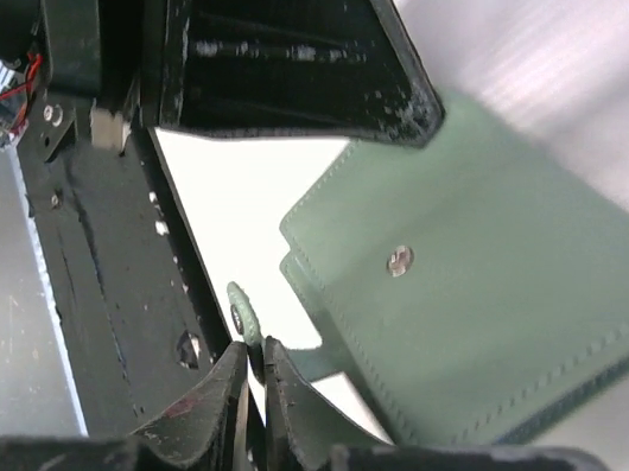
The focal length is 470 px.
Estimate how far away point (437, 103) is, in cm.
13.5
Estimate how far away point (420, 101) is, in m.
0.13
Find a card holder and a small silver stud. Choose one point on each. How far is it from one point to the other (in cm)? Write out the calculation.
Card holder: pixel (514, 316), depth ≈ 12.2 cm
Small silver stud: pixel (401, 260), depth ≈ 14.2 cm
Difference across the image ≈ 2.9 cm
Depth difference = 14.2 - 12.2 = 2.0 cm
Distance = √(difference across the image² + depth difference²) = √(2.9² + 2.0²) = 3.5 cm
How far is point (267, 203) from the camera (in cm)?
19.6
